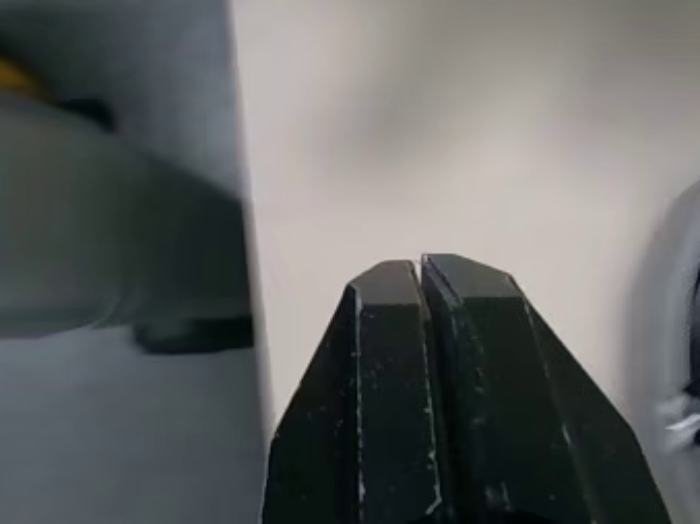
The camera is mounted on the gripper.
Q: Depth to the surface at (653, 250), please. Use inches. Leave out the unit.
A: 5.7
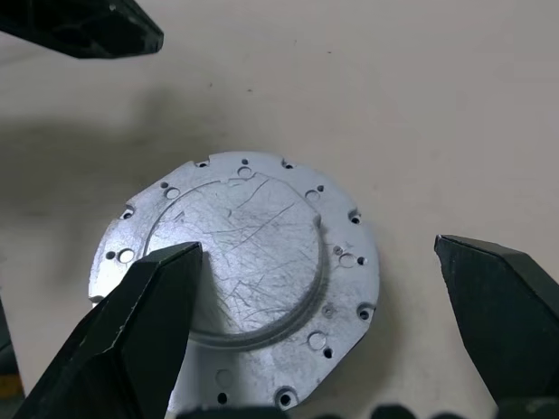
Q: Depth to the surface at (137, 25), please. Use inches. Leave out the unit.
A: 4.8
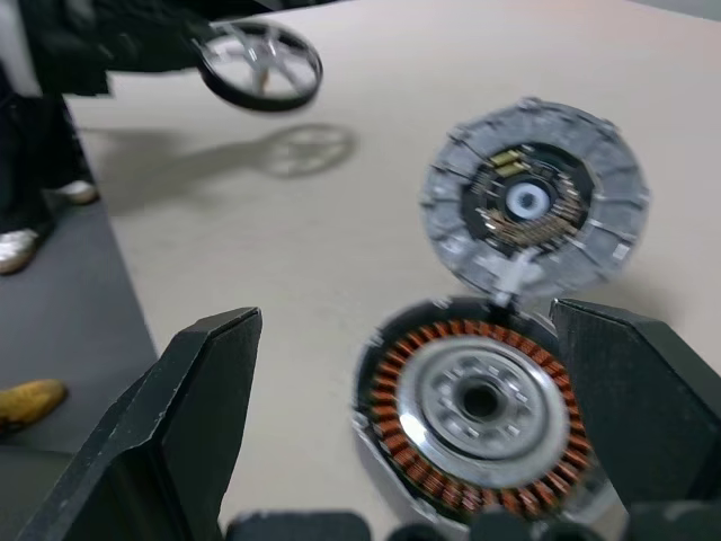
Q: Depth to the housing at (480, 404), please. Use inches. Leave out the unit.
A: 6.2
